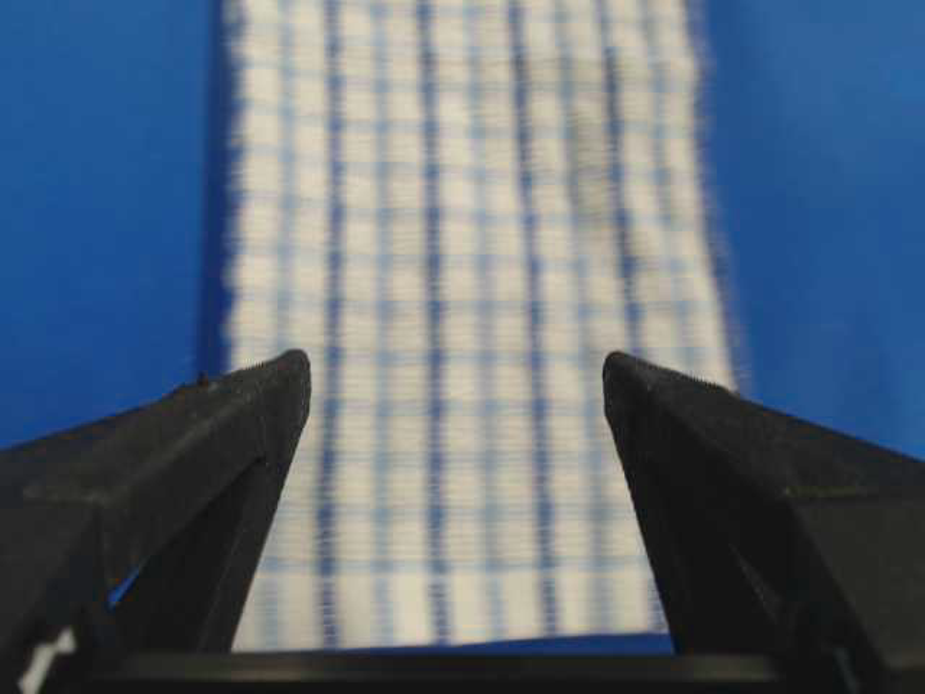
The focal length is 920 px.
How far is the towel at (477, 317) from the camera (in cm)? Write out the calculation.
Real size ≈ 13.6 cm
Endpoints: (227, 325), (724, 311)
Size in pixels = √((724 − 227)² + (325 − 311)²) = 497 px
Distance from the camera = focal length × real size / size in pixels = 920 × 13.6 / 497 = 25.2 cm
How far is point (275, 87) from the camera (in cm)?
25.8
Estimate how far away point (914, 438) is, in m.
0.250
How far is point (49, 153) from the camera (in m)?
0.250
